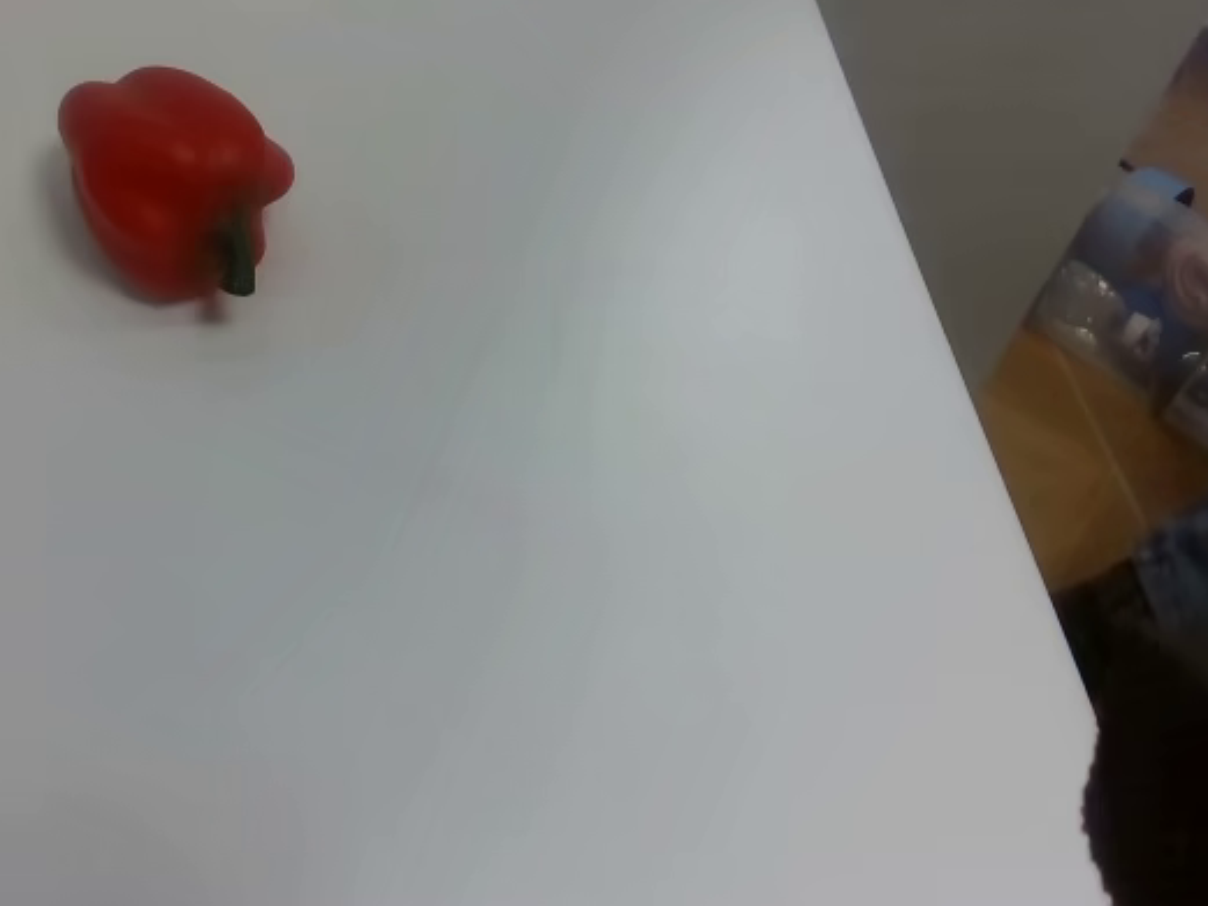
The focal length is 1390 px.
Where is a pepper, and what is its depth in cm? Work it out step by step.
Location: (172, 177)
Edges: (126, 283), (199, 78)
Span in the image = sqrt((199 - 126)^2 + (283 - 78)^2) = 218 px
True span: about 6.5 cm
Distance = focal length * true span / span in the image = 1390 * 6.5 / 218 = 41.4 cm
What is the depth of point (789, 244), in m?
0.451
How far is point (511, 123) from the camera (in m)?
0.484
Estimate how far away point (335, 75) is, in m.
0.498
